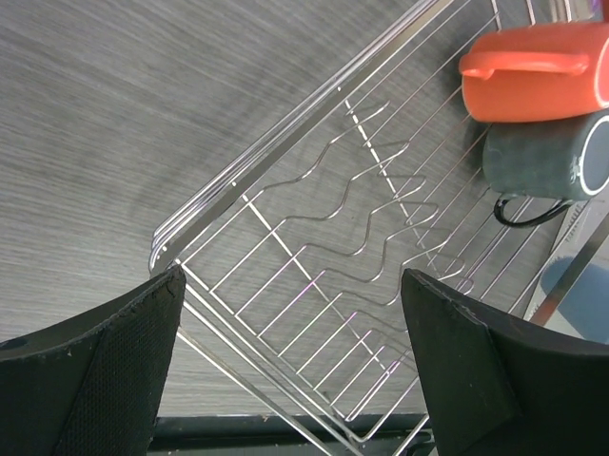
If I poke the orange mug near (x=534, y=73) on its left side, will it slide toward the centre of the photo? no
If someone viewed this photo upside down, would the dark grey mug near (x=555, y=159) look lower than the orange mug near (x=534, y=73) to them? no
